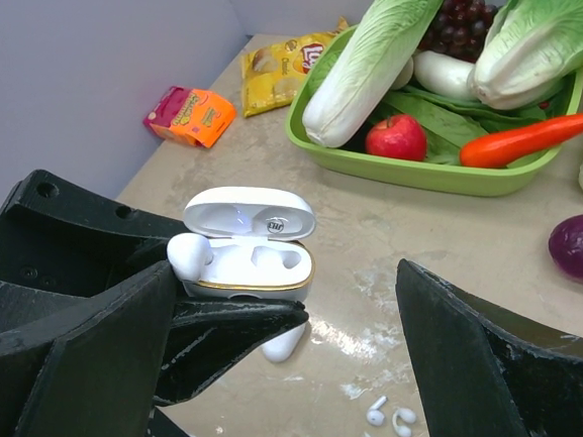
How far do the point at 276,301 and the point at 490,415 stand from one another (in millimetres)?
89

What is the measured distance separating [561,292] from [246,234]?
15.87 inches

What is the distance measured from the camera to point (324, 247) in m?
0.540

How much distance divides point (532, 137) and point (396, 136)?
14.7 centimetres

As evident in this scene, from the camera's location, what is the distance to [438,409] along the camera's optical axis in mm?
108

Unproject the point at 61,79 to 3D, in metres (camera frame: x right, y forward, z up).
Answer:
(-0.376, 0.642, 0.228)

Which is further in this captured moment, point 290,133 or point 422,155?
point 290,133

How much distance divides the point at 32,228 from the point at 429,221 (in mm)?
450

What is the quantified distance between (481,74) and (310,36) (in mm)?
393

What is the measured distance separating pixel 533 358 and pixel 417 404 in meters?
0.390

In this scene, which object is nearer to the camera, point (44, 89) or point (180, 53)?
point (44, 89)

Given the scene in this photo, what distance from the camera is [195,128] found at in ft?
2.340

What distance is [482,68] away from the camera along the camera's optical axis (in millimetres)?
456

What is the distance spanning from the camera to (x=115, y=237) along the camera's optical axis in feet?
0.552

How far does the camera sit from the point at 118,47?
70.2 centimetres

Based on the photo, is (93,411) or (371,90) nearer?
(93,411)

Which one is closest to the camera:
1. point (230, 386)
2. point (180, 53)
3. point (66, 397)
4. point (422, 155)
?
point (66, 397)

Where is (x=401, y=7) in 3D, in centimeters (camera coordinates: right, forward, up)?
(13.5, 48.7, 26.0)

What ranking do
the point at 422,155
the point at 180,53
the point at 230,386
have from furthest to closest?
the point at 180,53
the point at 422,155
the point at 230,386

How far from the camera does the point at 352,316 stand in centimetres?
47.7

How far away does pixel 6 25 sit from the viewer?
56.5 centimetres

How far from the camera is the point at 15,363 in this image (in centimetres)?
6.1

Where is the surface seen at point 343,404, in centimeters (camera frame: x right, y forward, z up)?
(5.6, 42.7, -20.2)
